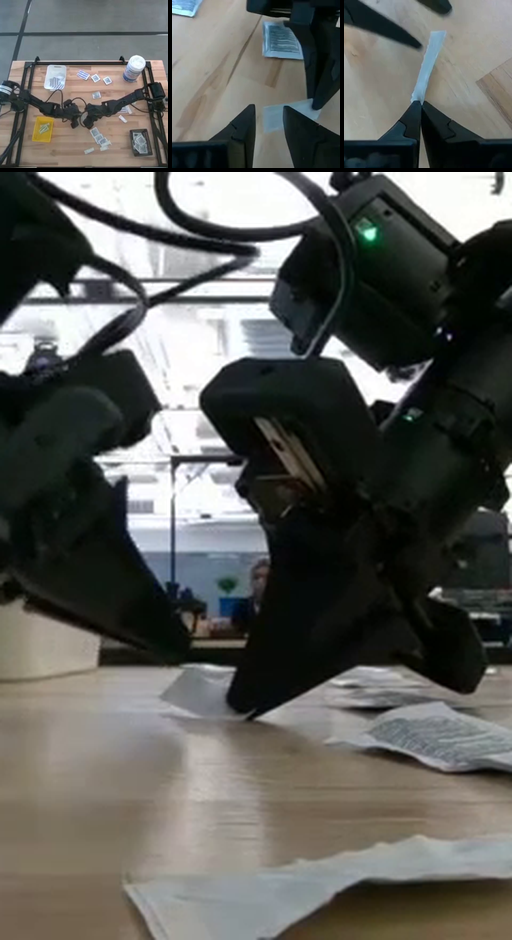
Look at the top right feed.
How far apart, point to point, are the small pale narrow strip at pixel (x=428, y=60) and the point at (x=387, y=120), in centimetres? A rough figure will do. 6 centimetres
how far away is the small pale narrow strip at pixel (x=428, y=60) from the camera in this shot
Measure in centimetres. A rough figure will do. 11 centimetres
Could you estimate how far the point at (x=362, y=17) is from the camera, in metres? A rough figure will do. 0.07 metres
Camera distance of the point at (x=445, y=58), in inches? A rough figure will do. 4 inches
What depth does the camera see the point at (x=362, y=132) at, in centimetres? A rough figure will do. 13 centimetres
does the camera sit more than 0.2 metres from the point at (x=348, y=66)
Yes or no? No
